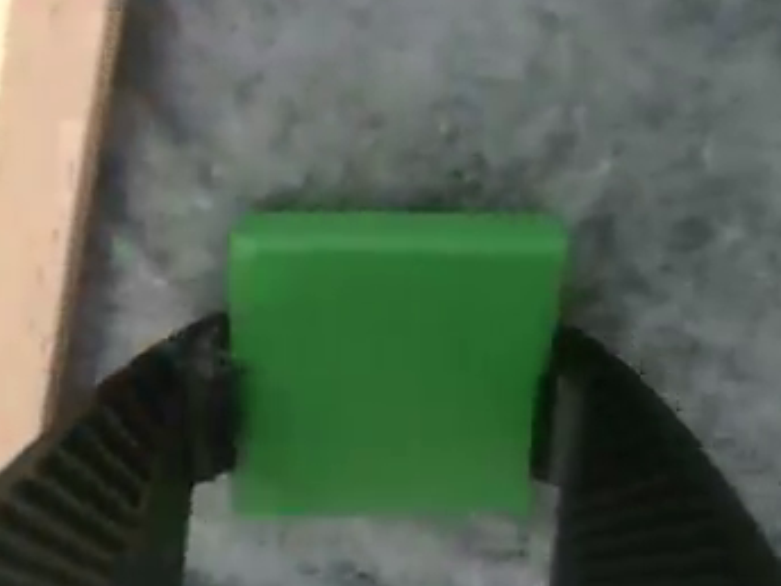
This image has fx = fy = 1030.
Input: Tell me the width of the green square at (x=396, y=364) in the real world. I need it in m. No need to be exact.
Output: about 0.03m
